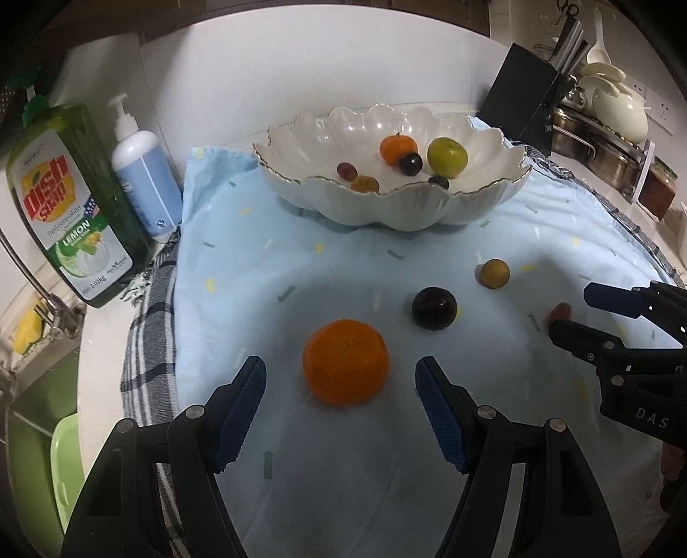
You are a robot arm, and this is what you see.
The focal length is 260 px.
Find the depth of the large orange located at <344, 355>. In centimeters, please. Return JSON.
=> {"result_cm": 12.0}
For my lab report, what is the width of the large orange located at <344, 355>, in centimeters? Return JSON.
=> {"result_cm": 4.2}
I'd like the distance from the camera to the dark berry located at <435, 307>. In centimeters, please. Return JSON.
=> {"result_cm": 14.8}
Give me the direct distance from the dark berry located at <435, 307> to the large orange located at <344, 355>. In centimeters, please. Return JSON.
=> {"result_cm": 6.4}
